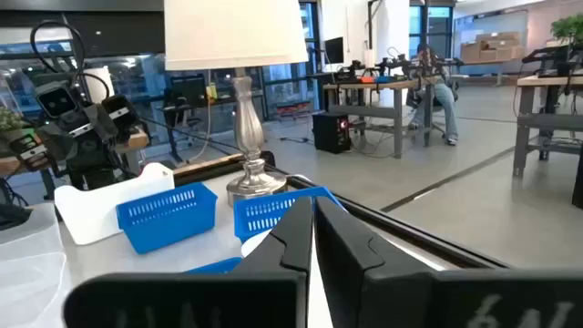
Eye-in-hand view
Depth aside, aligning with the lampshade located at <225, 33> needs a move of 10.7 centimeters to the left and 8.4 centimeters up.
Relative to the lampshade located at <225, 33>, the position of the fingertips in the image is lower.
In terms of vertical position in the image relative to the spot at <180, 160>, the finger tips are further down.
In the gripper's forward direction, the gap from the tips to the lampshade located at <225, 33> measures 38.3 centimeters.
